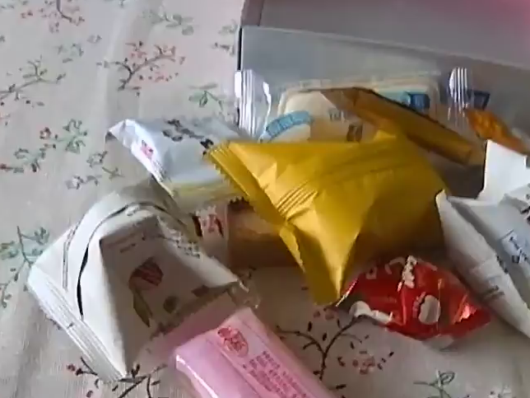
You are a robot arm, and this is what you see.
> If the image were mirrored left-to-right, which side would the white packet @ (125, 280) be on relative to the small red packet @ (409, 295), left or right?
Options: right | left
right
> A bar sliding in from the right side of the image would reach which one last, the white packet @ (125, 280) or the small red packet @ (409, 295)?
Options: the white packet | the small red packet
the white packet
